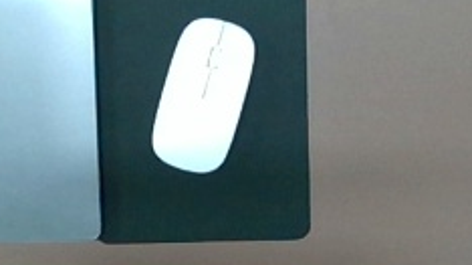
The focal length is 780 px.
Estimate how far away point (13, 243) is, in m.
0.596
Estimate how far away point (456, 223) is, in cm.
58.5
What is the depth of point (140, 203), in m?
0.589
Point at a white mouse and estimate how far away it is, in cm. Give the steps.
Position in the image: (208, 75)
Endpoints: (182, 168), (224, 20)
Span in pixels = sqrt((224 - 182)**2 + (168 - 20)**2) = 154 px
Physical span ~ 11.3 cm
Depth = focal length * physical span / span in pixels = 780 * 11.3 / 154 = 57.2 cm
